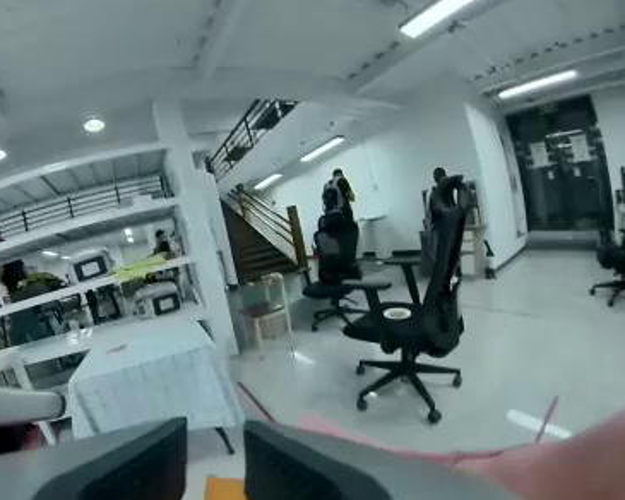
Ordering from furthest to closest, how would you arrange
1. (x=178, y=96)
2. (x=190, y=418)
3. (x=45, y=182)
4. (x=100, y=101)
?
(x=178, y=96) > (x=100, y=101) > (x=45, y=182) > (x=190, y=418)

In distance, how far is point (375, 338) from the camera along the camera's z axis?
4.255 feet

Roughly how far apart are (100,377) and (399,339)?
1328 mm

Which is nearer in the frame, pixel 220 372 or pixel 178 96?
pixel 220 372

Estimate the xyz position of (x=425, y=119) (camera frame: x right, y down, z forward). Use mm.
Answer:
(1754, -1939, 3920)

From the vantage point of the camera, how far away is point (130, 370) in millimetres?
731

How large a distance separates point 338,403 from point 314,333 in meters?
1.108

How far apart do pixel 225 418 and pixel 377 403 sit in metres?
0.885

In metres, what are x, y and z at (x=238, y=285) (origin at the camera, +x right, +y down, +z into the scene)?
(-1.245, 0.593, 4.312)

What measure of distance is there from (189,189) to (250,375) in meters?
1.608

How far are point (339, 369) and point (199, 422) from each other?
115.4 cm

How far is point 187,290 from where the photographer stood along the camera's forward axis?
6.592 feet

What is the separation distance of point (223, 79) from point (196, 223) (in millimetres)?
1578

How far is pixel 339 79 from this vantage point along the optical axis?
3305mm

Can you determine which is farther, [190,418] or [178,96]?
[178,96]

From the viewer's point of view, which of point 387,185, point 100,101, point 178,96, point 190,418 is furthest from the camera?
point 387,185

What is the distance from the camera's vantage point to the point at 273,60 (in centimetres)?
252.0

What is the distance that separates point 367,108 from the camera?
171.60 inches

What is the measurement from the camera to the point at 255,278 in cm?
458.9

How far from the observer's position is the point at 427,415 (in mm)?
1199

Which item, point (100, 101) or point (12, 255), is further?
point (100, 101)

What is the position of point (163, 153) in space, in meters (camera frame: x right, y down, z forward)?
(-0.994, -0.735, 1.608)

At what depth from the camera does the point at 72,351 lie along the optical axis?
974 mm
